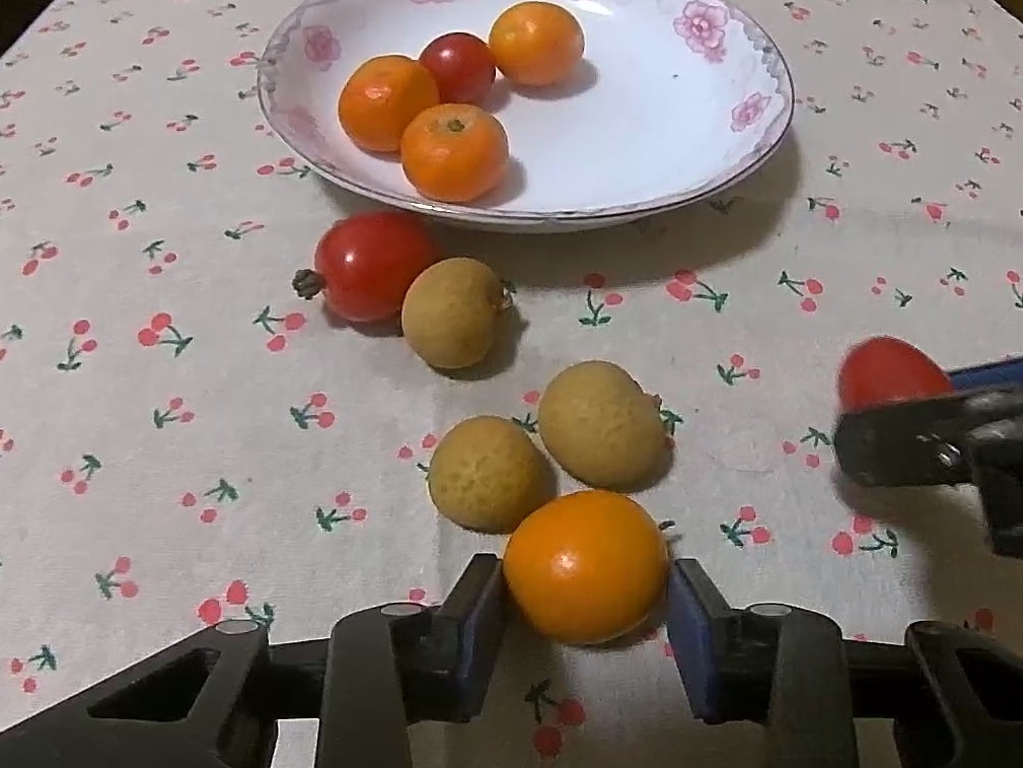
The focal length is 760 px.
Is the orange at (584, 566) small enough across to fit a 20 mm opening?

No.

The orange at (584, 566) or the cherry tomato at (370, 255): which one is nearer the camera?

The orange.

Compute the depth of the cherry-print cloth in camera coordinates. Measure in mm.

178 mm.

